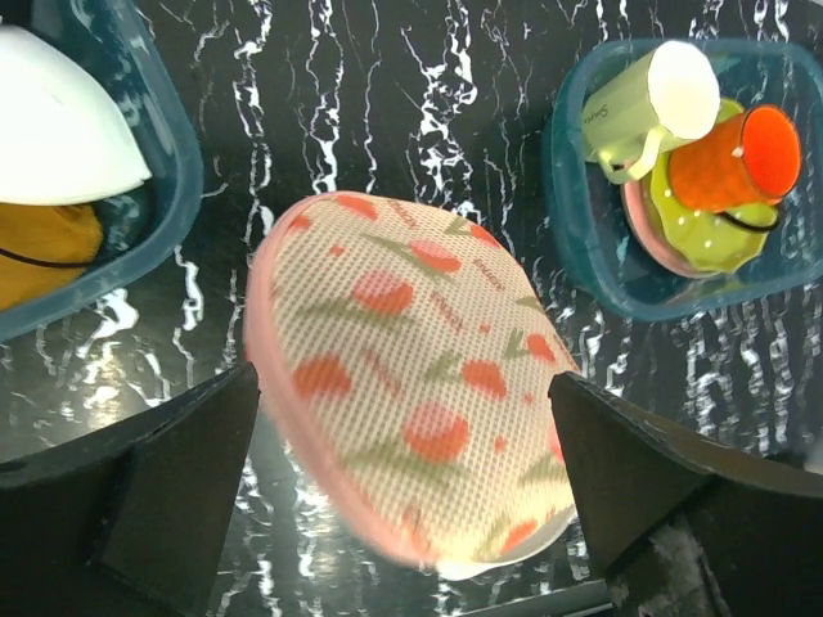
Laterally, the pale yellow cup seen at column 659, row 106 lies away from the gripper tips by 20 centimeters to the right.
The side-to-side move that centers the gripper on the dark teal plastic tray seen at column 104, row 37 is 23 centimeters to the left.
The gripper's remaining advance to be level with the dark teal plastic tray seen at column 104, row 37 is 31 centimeters.
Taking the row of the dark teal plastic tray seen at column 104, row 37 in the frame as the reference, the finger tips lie below it.
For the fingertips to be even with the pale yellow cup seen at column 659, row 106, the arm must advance 31 centimeters.
